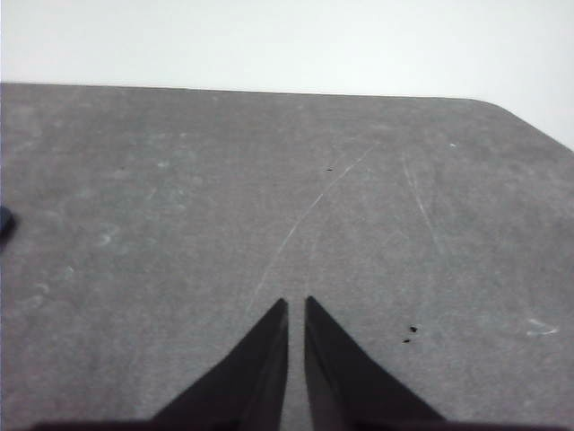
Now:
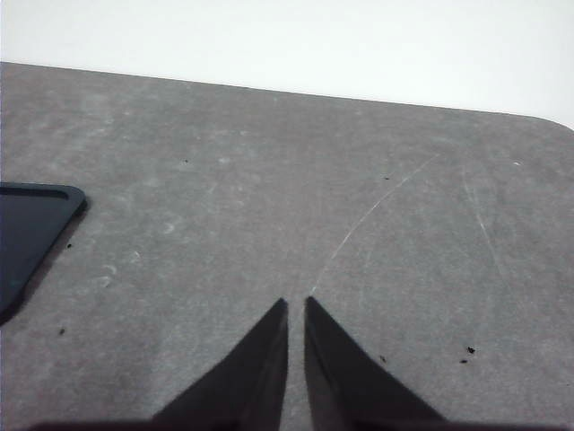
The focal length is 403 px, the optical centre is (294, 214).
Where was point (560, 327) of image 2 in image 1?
[497, 297]
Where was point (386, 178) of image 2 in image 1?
[329, 169]
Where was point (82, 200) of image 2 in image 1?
[9, 219]
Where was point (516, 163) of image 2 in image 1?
[452, 145]
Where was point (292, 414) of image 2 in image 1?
hidden
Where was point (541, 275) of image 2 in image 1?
[477, 249]
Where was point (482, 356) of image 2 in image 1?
[424, 334]
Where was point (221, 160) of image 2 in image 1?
[159, 165]
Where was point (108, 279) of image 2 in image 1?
[40, 299]
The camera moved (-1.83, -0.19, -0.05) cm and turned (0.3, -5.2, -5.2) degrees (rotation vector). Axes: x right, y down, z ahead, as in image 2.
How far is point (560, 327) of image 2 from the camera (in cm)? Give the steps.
Match in image 1: (497, 297)
Lens distortion: small
With the camera's turn undone = (497, 297) rotated by (-0.3, 5.2, 5.2) degrees = (536, 324)
Disparity in x = 536 - 560 = -24 px
Pixels from centre = 536 - 294 = 242 px
Depth = (focal length * move right - pixels from centre * move ahead) / disparity = (403 * (-1.83) - 242 * (-0.05)) / (-24) = (-737.49 - (-12.1)) / (-24) = -725.39 / (-24) = 30.2 cm
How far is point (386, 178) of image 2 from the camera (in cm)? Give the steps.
Match in image 1: (329, 169)
Lens distortion: small
With the camera's turn undone = (329, 169) rotated by (-0.3, 5.2, 5.2) degrees = (370, 176)
Disparity in x = 370 - 386 = -16 px
Pixels from centre = 370 - 294 = 76 px
Depth = (focal length * move right - pixels from centre * move ahead) / disparity = (403 * (-1.83) - 76 * (-0.05)) / (-16) = (-737.49 - (-3.8)) / (-16) = -733.69 / (-16) = 45.9 cm
